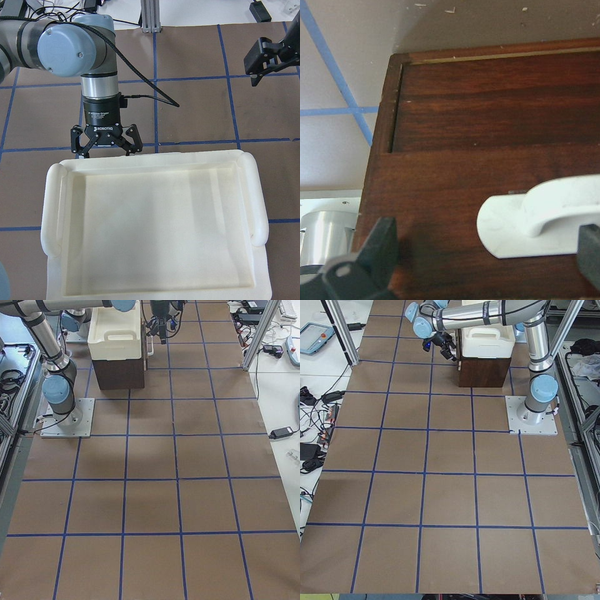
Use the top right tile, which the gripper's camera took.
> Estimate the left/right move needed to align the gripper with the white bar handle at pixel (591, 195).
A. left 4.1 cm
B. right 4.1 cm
B
